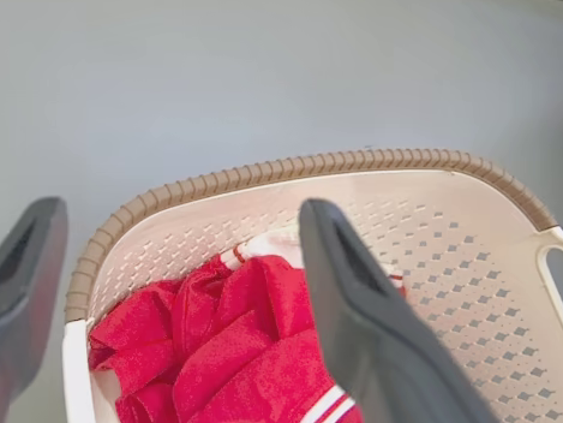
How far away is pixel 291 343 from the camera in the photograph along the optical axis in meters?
0.332

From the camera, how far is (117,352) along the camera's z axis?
33.2 cm

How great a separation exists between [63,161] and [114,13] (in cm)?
14.5

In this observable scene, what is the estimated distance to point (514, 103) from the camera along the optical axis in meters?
0.622

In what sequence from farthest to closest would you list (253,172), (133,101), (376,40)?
(376,40) > (133,101) > (253,172)

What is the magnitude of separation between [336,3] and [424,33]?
97 millimetres

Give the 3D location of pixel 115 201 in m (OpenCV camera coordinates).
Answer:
(-0.117, -0.007, 0.403)

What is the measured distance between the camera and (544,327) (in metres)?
0.373

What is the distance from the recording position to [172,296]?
1.167 ft

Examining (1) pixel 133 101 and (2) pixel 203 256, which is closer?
(2) pixel 203 256

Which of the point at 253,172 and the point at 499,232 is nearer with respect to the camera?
the point at 253,172

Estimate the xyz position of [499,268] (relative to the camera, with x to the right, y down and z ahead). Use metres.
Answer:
(0.128, 0.033, 0.383)

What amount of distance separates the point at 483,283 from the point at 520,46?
0.371 metres

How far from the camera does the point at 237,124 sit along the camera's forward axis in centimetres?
47.3

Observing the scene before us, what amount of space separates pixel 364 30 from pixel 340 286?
526 mm

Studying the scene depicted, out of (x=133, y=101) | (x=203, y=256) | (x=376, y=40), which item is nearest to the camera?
(x=203, y=256)

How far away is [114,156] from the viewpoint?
41.5cm

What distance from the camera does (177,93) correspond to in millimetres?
459

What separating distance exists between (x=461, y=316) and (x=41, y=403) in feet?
0.884

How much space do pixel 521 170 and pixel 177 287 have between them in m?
0.371

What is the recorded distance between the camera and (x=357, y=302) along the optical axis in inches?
3.31

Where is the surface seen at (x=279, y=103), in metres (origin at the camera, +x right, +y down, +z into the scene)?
(-0.003, -0.091, 0.499)
